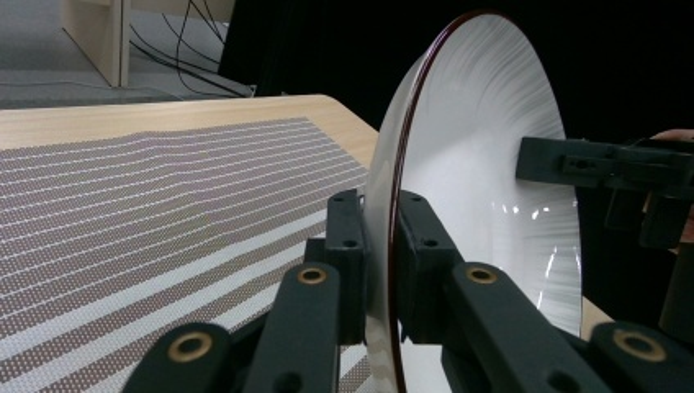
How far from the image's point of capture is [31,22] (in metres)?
1.673

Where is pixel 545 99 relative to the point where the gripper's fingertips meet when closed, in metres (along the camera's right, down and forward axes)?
(0.100, -0.061, 0.081)

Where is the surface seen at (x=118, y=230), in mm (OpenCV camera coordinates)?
(-161, 23, 249)

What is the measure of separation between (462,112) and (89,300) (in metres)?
0.233

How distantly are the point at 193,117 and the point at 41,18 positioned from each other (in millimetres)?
2034

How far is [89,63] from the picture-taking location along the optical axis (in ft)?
5.252

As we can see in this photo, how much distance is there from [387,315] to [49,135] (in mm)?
340

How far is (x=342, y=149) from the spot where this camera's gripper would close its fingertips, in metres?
0.358

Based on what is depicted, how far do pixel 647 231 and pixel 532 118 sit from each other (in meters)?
0.085

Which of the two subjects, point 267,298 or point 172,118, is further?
point 172,118

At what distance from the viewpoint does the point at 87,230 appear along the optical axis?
23.9cm

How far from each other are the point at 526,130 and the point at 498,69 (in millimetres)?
46

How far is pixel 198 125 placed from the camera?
0.382 meters

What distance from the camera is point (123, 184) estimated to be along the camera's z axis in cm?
28.1

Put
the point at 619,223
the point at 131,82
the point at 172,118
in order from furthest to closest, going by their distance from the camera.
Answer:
the point at 131,82 → the point at 172,118 → the point at 619,223

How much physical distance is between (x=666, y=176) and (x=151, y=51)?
2213 mm

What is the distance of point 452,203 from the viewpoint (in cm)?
18.2

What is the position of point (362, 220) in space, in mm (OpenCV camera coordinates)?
(4, 6, 94)

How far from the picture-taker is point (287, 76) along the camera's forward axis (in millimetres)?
1515

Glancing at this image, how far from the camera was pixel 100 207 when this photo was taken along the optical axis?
0.256 meters

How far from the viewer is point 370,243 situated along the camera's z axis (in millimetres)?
89

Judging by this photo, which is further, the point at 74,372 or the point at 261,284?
the point at 261,284

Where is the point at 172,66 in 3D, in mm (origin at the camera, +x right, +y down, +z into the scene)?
(-909, -681, 1841)

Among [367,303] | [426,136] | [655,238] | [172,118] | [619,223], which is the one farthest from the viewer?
[172,118]

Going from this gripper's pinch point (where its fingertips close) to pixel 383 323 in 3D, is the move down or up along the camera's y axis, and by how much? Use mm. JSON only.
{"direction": "down", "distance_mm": 21}

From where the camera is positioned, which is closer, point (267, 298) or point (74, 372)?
point (74, 372)

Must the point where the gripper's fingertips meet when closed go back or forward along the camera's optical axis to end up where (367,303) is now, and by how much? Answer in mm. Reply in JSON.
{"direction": "back", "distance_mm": 28}
